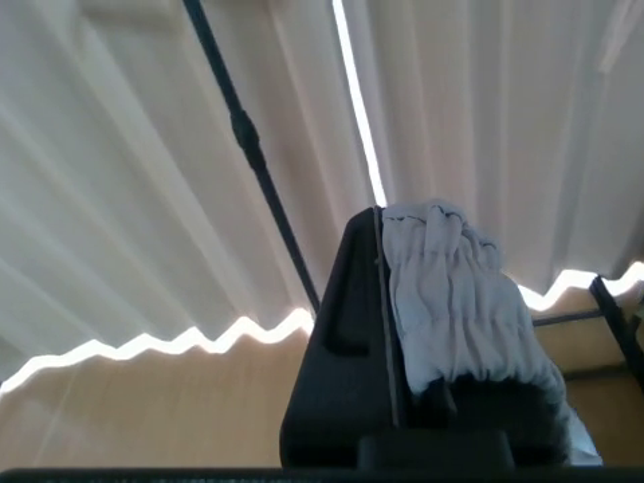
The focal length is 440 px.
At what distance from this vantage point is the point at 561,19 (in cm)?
68.9

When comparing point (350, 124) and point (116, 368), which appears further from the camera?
point (116, 368)

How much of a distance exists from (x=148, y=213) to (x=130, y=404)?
26.18 inches

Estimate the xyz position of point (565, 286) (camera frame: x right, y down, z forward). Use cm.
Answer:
(70.6, 13.0, 120.6)

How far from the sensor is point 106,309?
52.29 inches

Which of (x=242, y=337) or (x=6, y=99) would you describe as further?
(x=242, y=337)

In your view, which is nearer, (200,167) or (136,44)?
(136,44)

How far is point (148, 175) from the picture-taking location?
3.227 feet

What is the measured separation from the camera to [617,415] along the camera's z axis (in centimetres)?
96.3

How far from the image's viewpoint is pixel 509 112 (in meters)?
0.828

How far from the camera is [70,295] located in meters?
1.275

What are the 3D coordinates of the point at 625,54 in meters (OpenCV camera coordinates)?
(0.544, -0.336, 0.731)

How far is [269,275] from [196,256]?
7.78 inches

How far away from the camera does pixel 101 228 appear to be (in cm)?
107.3

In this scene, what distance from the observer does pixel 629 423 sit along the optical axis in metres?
0.944

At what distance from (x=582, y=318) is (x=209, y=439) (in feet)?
3.538

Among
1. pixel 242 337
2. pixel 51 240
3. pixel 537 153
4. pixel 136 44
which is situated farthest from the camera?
pixel 242 337

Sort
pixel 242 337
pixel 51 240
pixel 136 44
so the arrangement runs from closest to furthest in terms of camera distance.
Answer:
pixel 136 44, pixel 51 240, pixel 242 337

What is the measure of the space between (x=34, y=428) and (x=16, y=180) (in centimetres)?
87.1

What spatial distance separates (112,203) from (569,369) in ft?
3.847

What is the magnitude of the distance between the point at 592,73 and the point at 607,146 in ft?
0.637

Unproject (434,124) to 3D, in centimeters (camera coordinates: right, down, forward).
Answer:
(22.6, -23.7, 86.0)

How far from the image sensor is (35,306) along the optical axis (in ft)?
4.322
